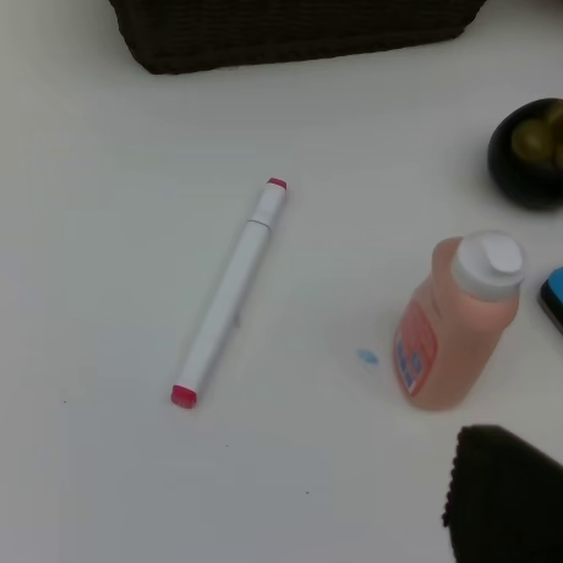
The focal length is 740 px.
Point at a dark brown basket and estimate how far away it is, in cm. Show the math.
Location: (299, 31)
Edge pixels: (119, 25), (468, 25)
Span in the image = 468 − 119 = 349 px
Actual span ≈ 23.3 cm
Depth = focal length × actual span / span in the image = 740 × 23.3 / 349 = 49.4 cm
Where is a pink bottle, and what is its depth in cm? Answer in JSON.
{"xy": [451, 331], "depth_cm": 32.0}
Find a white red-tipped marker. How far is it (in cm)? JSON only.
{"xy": [233, 294], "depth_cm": 39.4}
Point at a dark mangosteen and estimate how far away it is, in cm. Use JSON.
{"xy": [531, 151], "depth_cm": 41.2}
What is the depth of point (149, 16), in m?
0.442
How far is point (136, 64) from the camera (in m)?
0.505
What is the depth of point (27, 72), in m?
0.503
